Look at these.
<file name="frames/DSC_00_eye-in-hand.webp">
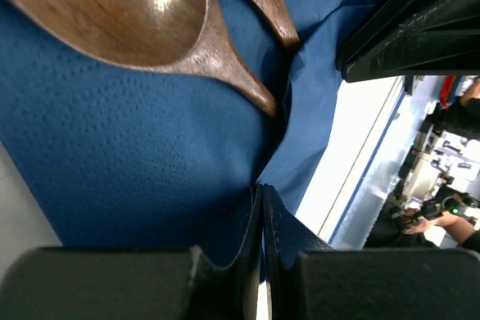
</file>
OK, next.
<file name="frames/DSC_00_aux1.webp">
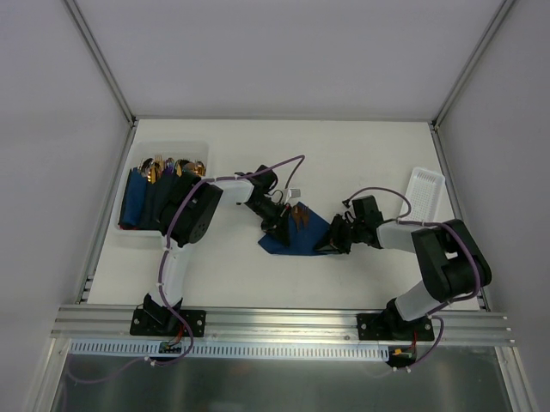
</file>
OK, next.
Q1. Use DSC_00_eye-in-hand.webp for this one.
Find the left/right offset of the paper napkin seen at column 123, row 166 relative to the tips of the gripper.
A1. 3.3 centimetres to the left.

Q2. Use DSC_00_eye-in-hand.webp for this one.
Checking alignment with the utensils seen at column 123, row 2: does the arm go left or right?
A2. Left.

